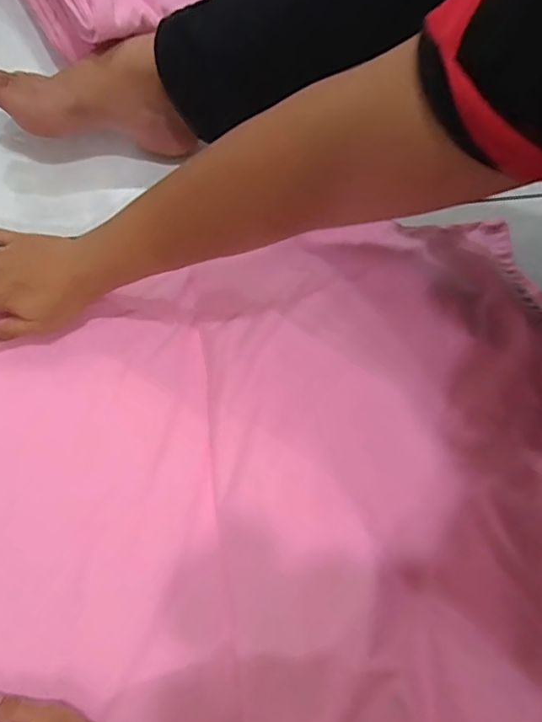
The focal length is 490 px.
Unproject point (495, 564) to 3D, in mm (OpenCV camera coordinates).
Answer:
(192, 183, 449)

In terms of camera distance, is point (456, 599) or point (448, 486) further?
point (448, 486)

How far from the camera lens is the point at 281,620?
458mm

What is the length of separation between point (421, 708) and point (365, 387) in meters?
0.284

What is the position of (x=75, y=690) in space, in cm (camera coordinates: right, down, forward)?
(-19.1, 32.2, 43.5)

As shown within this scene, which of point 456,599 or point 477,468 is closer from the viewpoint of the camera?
point 456,599

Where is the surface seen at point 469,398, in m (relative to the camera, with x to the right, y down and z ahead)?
(0.191, 0.043, 0.516)

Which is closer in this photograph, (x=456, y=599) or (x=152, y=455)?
(x=456, y=599)

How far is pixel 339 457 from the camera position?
0.491 m

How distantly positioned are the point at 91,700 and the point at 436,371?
18.44 inches

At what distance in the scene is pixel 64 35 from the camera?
1.802ft

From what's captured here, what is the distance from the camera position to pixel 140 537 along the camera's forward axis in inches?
19.06

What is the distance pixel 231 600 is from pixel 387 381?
0.268 metres

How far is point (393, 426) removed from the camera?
1.664 ft

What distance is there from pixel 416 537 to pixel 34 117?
1.896 feet

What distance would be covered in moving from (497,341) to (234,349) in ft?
0.847

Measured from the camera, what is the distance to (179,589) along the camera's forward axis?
1.551ft

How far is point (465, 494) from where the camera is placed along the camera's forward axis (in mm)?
486

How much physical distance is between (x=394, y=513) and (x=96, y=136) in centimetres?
51.4

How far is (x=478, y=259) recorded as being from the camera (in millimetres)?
551

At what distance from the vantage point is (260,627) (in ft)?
1.500
